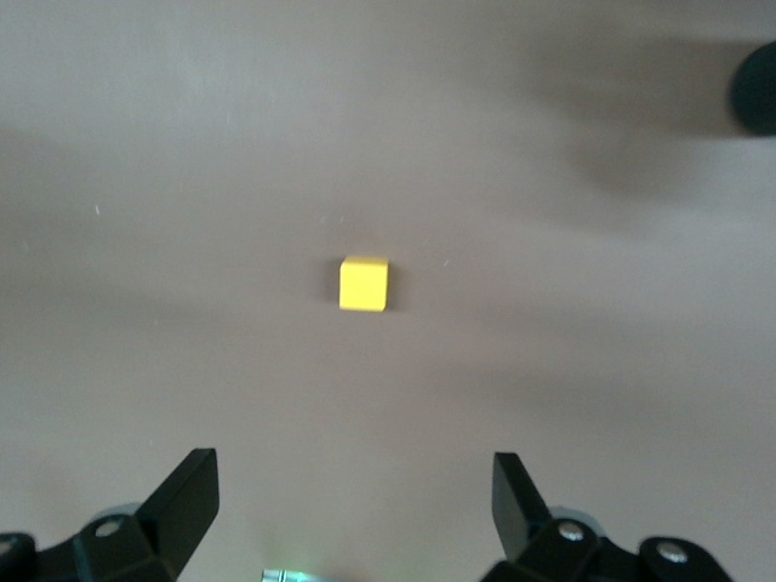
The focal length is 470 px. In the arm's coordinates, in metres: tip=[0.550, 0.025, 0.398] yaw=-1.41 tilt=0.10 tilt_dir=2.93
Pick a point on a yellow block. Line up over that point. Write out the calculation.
Yellow block: at (361, 273)
Where the gripper would land: (390, 274)
Gap right in the picture ≈ -0.029 m
Gap up in the picture ≈ 0.010 m
Picture right, in the arm's axes = (cos(yaw), sin(yaw)) = (cos(-1.41), sin(-1.41)) = (0.160, -0.987)
Picture up, in the arm's axes = (-sin(yaw), cos(yaw)) = (0.987, 0.160)
Move = gap right × picture right + gap up × picture up = -0.029 × (0.160, -0.987) + 0.010 × (0.987, 0.160) = (0.005, 0.030) m
Goal = tip + move = (0.550, 0.025) + (0.005, 0.030) = (0.555, 0.055) m
Distance to move = √(0.005² + 0.030²) = 0.030 m
Lined up before moving (within 0.02 m)? 0.030 ≥ 0.02, so no
